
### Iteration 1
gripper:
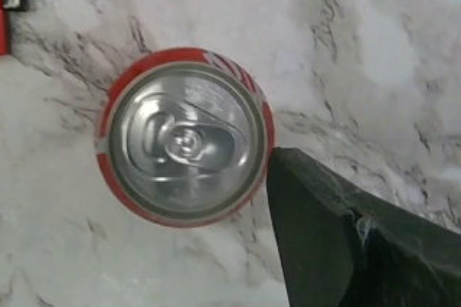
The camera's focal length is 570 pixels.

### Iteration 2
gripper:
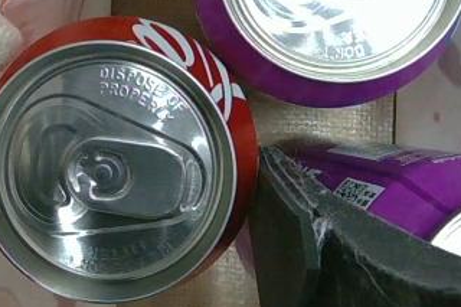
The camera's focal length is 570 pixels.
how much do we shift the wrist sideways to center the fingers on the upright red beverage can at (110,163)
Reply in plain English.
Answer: Roughly 0.1 centimetres to the left for the upright red beverage can at (110,163).
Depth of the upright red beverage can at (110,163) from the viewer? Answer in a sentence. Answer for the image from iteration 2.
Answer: The depth is 11.3 centimetres.
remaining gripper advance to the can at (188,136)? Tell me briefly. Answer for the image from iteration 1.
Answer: Something like 2.8 centimetres.
